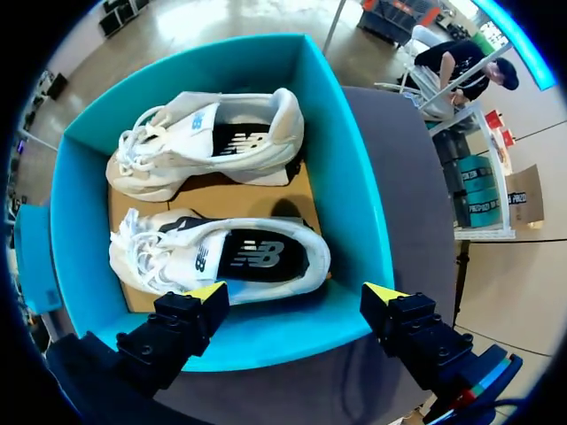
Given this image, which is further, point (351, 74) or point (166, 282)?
point (351, 74)

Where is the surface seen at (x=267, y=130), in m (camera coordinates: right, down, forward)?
(-0.035, -0.105, 0.206)

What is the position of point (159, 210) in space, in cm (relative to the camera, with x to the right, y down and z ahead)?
(-20.1, -1.1, 22.0)

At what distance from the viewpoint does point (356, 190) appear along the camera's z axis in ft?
0.47

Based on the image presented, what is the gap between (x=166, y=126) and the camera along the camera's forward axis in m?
0.15

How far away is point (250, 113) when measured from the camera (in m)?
0.19

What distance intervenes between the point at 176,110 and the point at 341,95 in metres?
0.16

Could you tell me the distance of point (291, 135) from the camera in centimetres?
15.6

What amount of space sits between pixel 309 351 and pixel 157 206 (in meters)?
0.27

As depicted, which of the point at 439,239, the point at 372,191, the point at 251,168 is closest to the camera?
the point at 372,191

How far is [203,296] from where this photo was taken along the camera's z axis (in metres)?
0.09

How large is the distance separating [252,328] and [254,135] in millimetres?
211

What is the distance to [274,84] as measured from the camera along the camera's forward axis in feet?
0.68

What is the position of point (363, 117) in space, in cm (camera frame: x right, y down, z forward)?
(12.5, -18.5, 29.3)

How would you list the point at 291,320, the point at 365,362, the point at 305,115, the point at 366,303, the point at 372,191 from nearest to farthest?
the point at 366,303, the point at 372,191, the point at 291,320, the point at 305,115, the point at 365,362

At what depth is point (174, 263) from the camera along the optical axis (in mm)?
133

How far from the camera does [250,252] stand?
0.20 meters

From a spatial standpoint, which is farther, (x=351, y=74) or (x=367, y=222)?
(x=351, y=74)

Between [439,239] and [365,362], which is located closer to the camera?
[365,362]

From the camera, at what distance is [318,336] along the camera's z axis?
0.12 meters

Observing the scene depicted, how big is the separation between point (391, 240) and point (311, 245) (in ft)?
0.68

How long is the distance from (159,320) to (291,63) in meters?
0.27

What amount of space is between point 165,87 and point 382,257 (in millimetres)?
292
